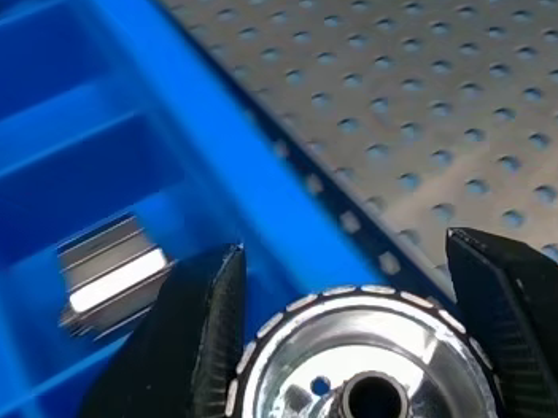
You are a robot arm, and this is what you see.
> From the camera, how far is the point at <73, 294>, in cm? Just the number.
16.0
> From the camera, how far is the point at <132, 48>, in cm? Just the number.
15.7
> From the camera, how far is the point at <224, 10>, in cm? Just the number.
32.6
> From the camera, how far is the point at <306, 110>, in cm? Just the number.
27.9
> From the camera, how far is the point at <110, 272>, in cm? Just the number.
16.2
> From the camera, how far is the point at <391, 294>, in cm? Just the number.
8.9
